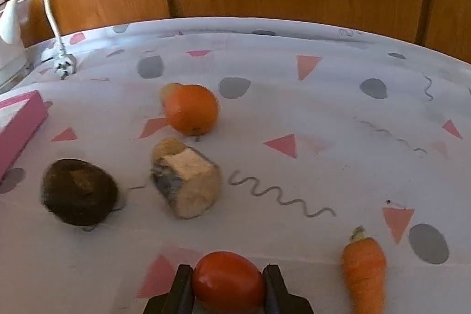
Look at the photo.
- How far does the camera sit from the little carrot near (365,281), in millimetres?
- approximately 112 millimetres
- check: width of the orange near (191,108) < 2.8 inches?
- yes
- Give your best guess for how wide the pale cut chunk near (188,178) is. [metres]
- approximately 0.031 metres
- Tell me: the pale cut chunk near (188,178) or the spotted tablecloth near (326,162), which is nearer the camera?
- the pale cut chunk
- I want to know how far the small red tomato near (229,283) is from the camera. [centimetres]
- approximately 10.3 centimetres
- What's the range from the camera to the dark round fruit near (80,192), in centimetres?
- approximately 14.1 centimetres
